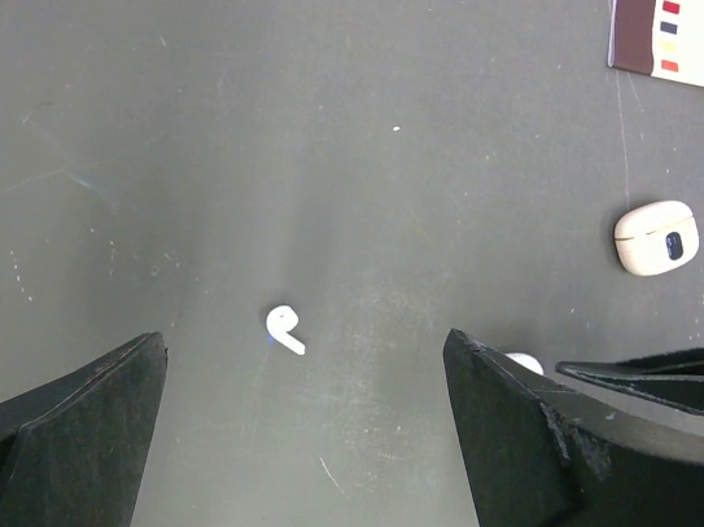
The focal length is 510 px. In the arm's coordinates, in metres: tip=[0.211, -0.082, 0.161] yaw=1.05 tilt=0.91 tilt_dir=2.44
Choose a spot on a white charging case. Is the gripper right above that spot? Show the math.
White charging case: at (657, 235)
Where the gripper would land: (248, 319)
Offset right in the image ~ 0.259 m
Offset up in the image ~ 0.052 m
Image right, in the arm's axes = (cos(yaw), sin(yaw)) = (cos(1.05), sin(1.05)) = (0.498, 0.867)
Image up, in the arm's axes = (-sin(yaw), cos(yaw)) = (-0.867, 0.498)
Move = offset right * image right + offset up * image up = 0.259 * (0.498, 0.867) + 0.052 * (-0.867, 0.498) = (0.084, 0.250) m
Target = tip + move = (0.211, -0.082) + (0.084, 0.250) = (0.295, 0.168) m
Distance to move = sqrt(0.084**2 + 0.250**2) = 0.264 m
Lined up (within 0.02 m)? 0.264 >= 0.02, so no
